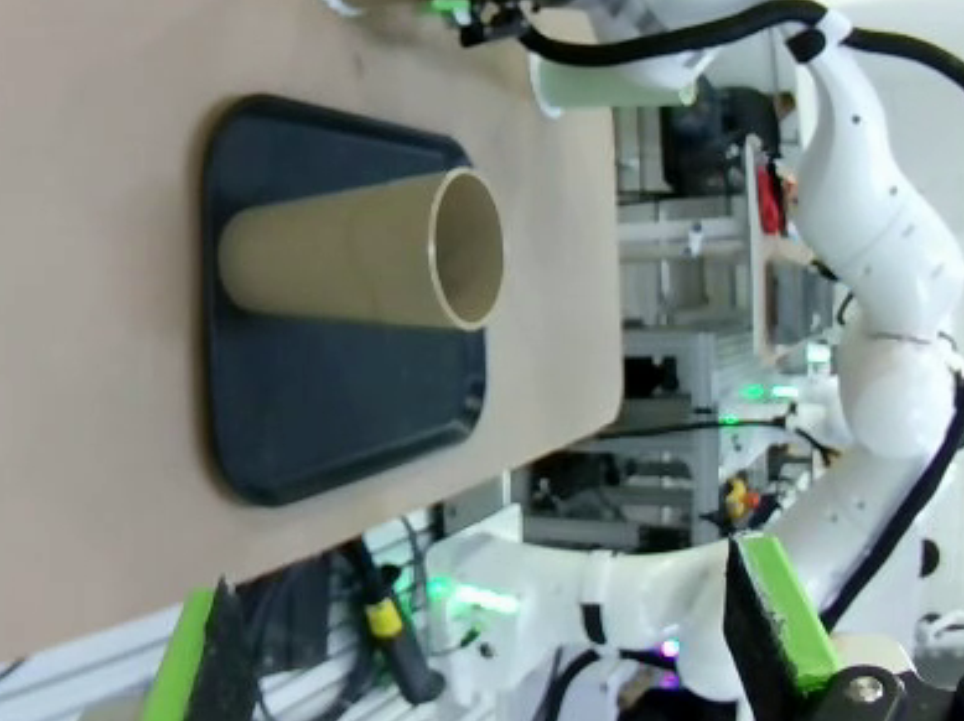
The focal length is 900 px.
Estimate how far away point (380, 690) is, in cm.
94.8
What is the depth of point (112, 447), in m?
0.458
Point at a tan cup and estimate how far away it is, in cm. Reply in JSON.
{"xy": [405, 251], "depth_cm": 45.4}
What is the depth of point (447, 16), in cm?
76.1
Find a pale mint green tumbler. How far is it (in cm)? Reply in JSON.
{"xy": [593, 95], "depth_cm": 94.9}
